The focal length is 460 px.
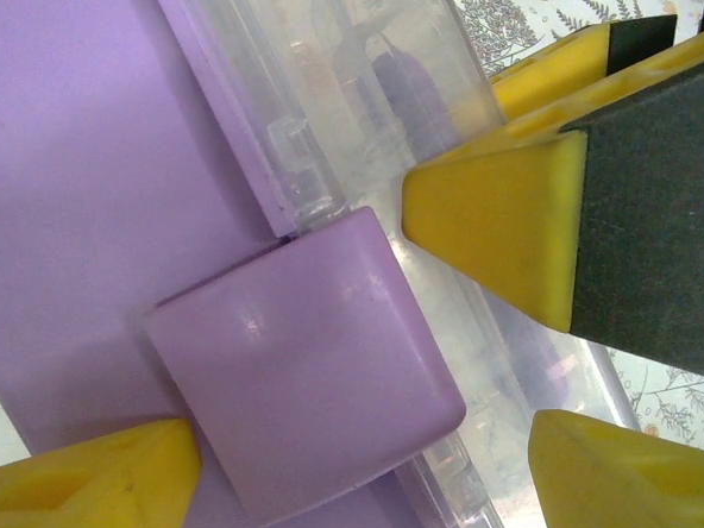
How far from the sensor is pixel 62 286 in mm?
88

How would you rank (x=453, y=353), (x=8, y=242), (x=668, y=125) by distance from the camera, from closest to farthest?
1. (x=668, y=125)
2. (x=8, y=242)
3. (x=453, y=353)

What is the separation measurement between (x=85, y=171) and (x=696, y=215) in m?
0.10

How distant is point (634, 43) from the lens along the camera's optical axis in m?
0.12

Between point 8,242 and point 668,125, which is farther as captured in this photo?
point 8,242

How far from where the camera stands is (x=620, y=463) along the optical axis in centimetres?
6.8

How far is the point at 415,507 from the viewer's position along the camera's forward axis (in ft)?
0.32

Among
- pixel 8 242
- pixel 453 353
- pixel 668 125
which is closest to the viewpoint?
pixel 668 125

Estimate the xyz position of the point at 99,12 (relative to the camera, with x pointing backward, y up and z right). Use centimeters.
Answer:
(-8.6, 4.7, -4.7)

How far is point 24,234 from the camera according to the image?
0.285 ft

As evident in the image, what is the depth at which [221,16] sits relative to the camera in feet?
0.28

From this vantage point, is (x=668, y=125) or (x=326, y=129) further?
(x=326, y=129)

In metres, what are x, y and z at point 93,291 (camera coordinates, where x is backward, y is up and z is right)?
(-0.089, -0.005, -0.050)

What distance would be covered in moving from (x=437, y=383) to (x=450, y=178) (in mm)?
38

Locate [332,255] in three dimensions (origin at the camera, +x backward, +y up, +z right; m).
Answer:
(-0.082, 0.002, -0.003)

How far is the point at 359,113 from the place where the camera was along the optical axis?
9.9cm

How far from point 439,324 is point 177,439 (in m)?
0.06

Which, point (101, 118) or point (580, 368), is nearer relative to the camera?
point (101, 118)

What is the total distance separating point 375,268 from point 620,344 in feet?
0.15

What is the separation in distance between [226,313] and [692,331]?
0.08 m

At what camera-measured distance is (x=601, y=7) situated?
0.38 meters

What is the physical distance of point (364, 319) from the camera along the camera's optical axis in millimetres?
84

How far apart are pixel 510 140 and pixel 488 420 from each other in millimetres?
66
